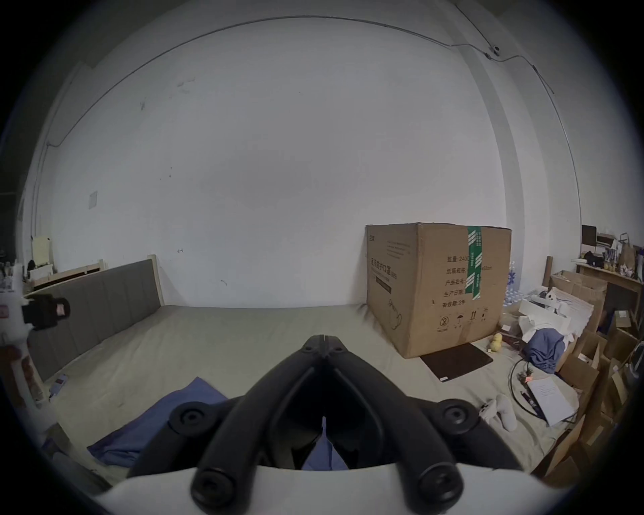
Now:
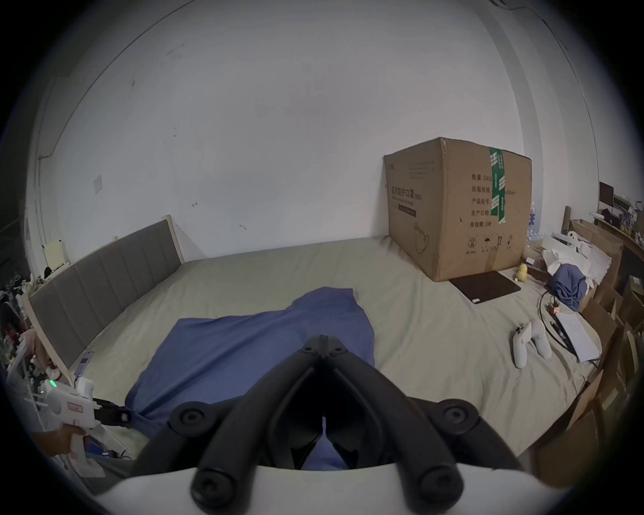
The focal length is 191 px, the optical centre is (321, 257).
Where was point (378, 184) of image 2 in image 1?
[359, 254]
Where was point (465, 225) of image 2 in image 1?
[437, 306]
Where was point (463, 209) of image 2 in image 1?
[436, 291]
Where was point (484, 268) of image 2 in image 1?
[457, 342]
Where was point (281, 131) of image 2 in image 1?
[270, 193]
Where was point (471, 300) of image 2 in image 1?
[439, 378]
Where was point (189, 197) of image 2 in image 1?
[176, 242]
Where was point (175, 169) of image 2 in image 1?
[166, 211]
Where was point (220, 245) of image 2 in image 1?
[200, 295]
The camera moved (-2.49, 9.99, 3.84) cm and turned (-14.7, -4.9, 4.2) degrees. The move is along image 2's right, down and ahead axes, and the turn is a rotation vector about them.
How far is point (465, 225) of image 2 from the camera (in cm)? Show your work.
Same point in image 1: (437, 306)
Lens distortion: too large to triangulate
Estimated depth ≈ 52.2 cm
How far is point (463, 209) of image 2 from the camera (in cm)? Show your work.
Same point in image 1: (436, 291)
Lens distortion: too large to triangulate
Estimated depth ≈ 50.1 cm
